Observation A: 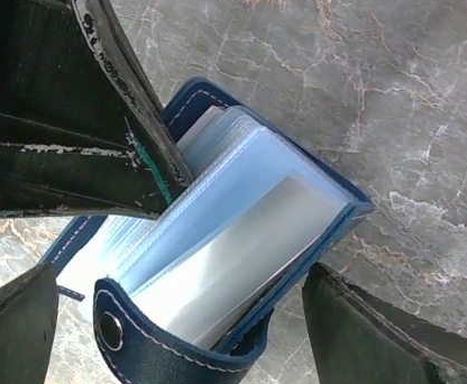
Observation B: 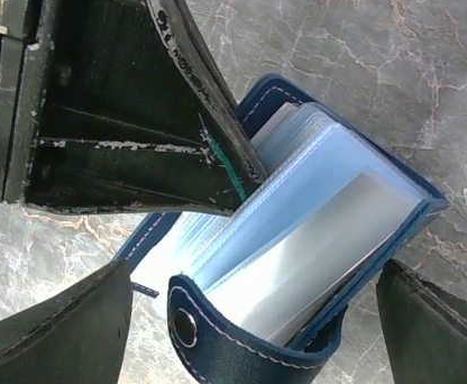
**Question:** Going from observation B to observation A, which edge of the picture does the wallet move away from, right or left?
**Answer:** right

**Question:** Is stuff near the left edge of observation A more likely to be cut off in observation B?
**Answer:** no

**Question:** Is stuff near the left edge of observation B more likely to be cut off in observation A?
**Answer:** yes

